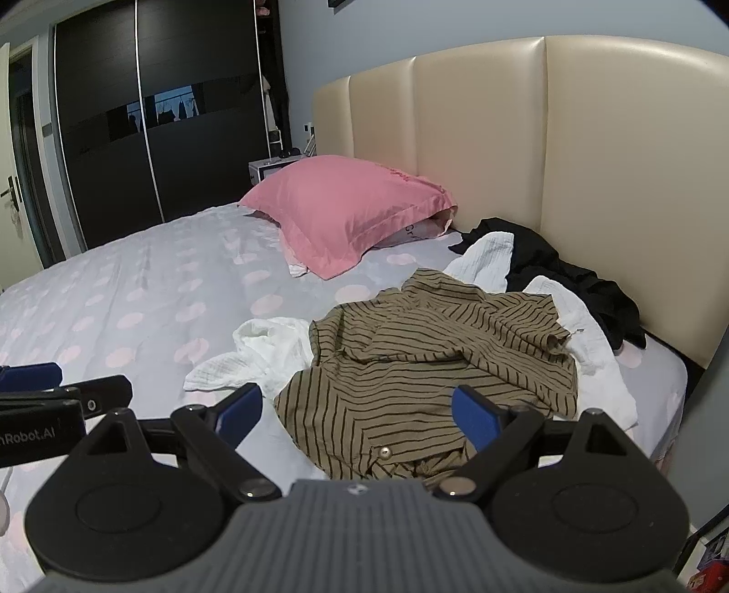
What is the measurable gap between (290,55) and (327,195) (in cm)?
151.6

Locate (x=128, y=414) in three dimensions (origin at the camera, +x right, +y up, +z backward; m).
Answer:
(-0.064, -0.030, -0.076)

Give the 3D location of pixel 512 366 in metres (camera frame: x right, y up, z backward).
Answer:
(0.180, -0.069, -0.362)

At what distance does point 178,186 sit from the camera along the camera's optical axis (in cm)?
183.9

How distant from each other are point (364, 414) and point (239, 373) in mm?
211

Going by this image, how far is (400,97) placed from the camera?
85.6 centimetres

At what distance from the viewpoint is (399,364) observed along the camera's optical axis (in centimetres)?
39.4

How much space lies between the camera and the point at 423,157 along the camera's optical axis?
87.7 centimetres

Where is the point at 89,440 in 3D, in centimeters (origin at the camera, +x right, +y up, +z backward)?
(-6.9, -3.5, -6.3)

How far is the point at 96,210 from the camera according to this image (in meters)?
1.638

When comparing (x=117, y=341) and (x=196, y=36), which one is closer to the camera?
(x=117, y=341)

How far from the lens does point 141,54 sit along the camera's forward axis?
52.33 inches

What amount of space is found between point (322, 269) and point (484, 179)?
1.399 ft

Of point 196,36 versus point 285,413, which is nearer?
point 285,413

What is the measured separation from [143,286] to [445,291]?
744 mm

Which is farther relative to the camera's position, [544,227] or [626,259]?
[544,227]

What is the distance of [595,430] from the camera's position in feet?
0.238

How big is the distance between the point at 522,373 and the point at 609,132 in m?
0.444

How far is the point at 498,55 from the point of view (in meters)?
0.530

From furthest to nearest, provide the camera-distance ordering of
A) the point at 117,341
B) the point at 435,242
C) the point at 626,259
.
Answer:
the point at 435,242 > the point at 117,341 > the point at 626,259

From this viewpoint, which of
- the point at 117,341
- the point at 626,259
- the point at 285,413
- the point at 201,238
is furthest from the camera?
the point at 201,238

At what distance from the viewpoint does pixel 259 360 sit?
1.550ft

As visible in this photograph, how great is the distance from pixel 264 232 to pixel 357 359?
719 millimetres
